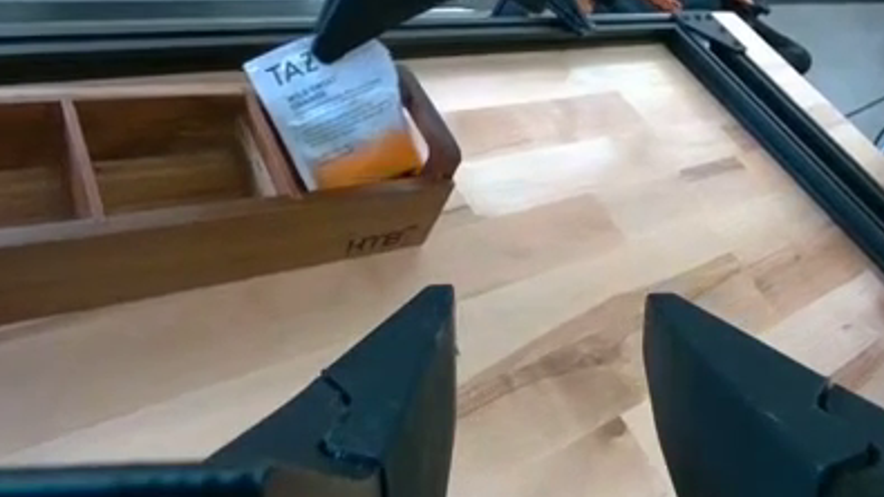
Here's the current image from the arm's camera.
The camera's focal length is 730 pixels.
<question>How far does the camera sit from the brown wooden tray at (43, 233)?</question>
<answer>Approximately 25.3 cm.</answer>
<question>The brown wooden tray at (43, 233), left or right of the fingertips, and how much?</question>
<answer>Left by 16.9 cm.</answer>
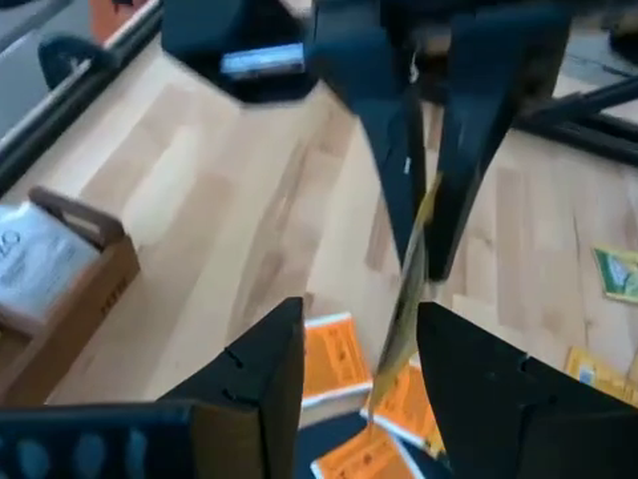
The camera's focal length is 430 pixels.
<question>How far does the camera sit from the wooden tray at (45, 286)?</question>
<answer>Approximately 29.3 cm.</answer>
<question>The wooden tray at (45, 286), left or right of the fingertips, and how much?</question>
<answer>Left by 20.4 cm.</answer>
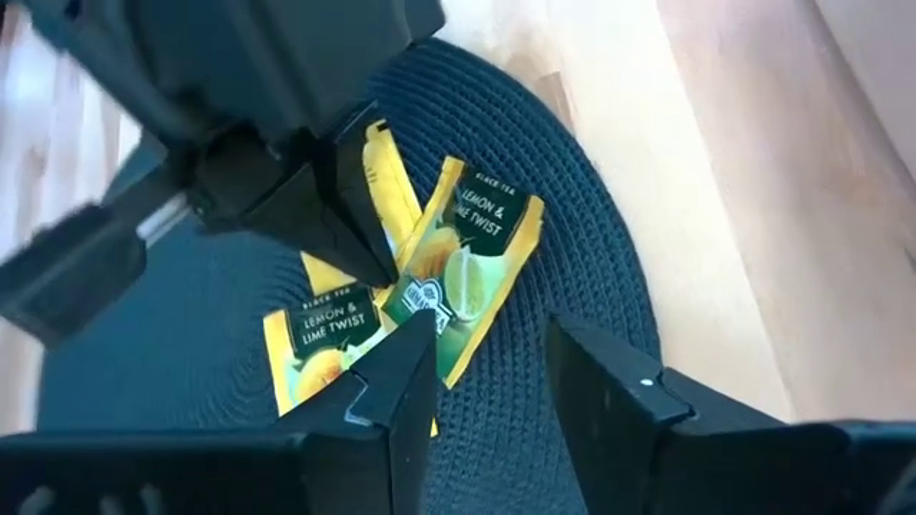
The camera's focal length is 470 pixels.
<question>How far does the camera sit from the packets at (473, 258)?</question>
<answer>Approximately 19.4 cm.</answer>
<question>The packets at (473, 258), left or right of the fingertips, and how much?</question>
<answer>Left by 0.3 cm.</answer>
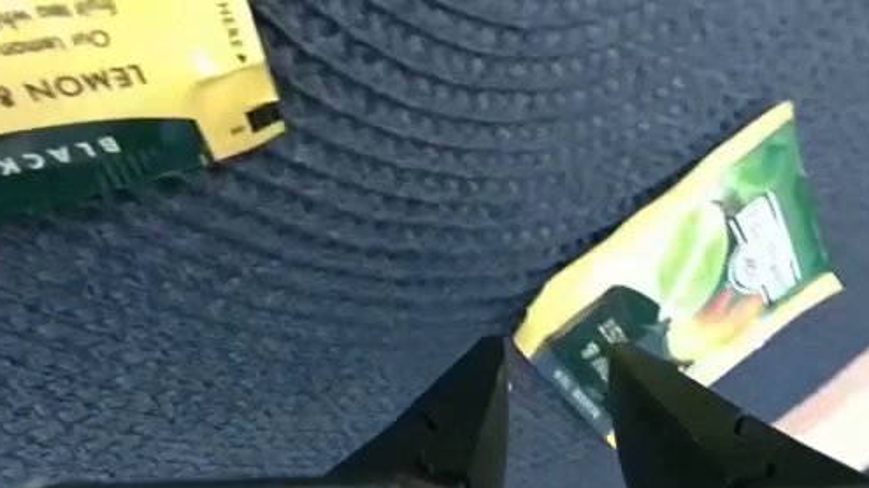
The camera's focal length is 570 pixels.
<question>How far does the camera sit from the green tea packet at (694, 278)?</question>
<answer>Approximately 13.2 cm.</answer>
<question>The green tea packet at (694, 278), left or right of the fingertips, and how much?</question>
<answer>Right by 3.1 cm.</answer>
